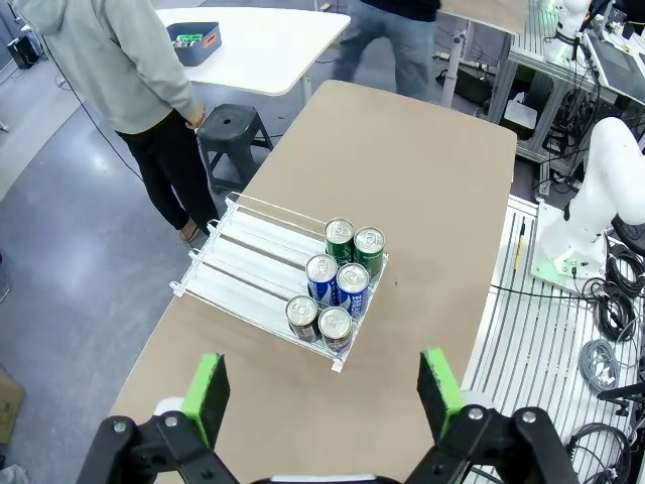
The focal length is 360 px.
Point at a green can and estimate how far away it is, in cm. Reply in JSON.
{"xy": [368, 239], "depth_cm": 59.8}
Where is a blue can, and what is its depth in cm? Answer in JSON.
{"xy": [320, 267], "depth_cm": 57.9}
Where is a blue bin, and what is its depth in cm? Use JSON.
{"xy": [191, 55], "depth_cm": 113.7}
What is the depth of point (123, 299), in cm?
169.1
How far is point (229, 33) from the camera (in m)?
1.283
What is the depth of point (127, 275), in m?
1.763
